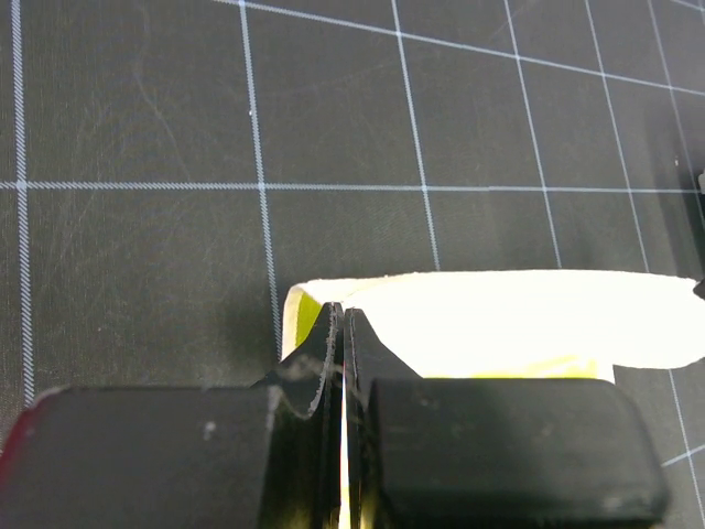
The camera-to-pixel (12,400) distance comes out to 0.168 m.
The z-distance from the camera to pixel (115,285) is 0.191 m.
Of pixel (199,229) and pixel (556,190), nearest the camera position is pixel (199,229).
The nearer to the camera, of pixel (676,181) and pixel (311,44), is pixel (311,44).
